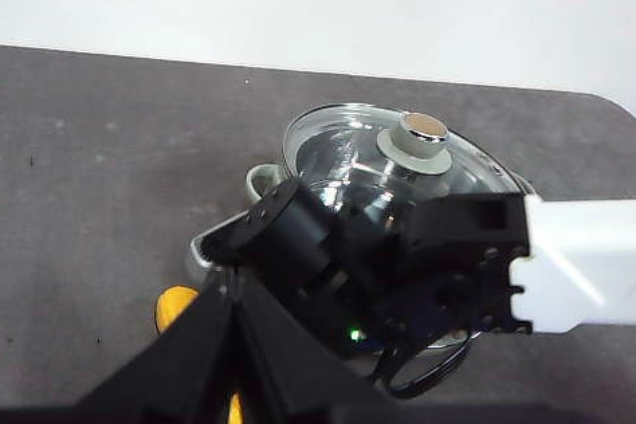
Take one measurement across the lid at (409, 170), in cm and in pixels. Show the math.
Physical span ≈ 23.1 cm
Opposite edges: (283, 150), (520, 189)
Apparent span = sqrt((520 - 283)^2 + (189 - 150)^2) = 240 px
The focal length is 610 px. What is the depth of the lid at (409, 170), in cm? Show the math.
Depth = focal length * physical span / apparent span = 610 * 23.1 / 240 = 58.7 cm
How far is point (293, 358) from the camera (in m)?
0.090
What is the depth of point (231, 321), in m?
0.109
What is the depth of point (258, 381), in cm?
9.1
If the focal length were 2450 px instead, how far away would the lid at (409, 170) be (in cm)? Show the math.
Depth = focal length * physical span / apparent span = 2450 * 23.1 / 240 = 235.8 cm
